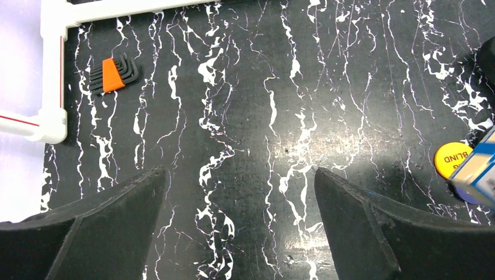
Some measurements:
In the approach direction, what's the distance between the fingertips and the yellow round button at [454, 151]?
Roughly 11 cm ahead of the tips.
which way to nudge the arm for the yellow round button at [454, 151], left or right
Right.
